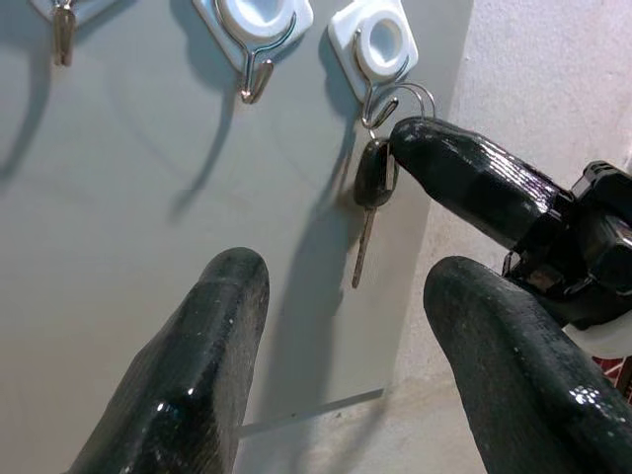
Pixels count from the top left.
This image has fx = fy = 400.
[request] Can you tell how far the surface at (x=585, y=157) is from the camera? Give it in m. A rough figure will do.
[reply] 0.32
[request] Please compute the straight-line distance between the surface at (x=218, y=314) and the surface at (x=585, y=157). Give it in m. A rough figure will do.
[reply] 0.34
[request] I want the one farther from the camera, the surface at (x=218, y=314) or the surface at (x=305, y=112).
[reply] surface at (x=305, y=112)
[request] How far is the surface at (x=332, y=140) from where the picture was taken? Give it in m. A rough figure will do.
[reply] 0.18
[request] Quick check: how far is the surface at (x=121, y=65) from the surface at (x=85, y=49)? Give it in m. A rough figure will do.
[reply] 0.01
